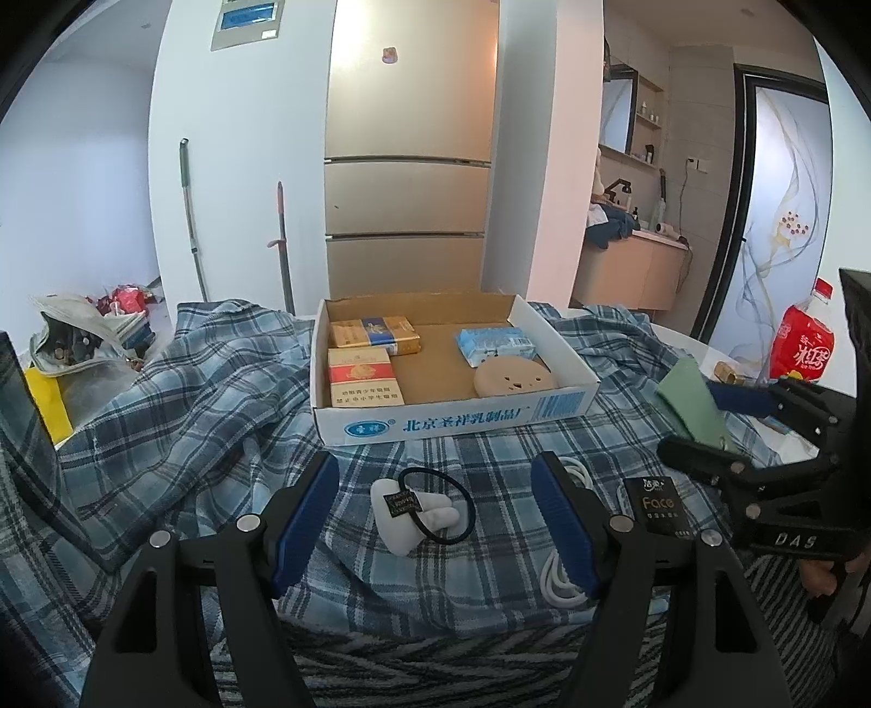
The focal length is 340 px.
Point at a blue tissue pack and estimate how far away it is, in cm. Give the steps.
Pixel: (493, 346)
Edges: (459, 349), (530, 339)
Apparent span = √((530 - 459)² + (349 - 339)²) = 72 px
Physical span ≈ 7.7 cm
Depth = focal length × physical span / apparent span = 340 × 7.7 / 72 = 36.4 cm
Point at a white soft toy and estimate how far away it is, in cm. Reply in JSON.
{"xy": [403, 518], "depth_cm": 16.6}
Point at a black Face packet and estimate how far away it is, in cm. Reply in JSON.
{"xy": [659, 507], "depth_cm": 17.5}
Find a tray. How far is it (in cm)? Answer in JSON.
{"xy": [458, 422], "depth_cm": 24.9}
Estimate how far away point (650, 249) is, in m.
1.292
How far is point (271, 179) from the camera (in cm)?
115.7
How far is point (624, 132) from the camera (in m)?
1.338
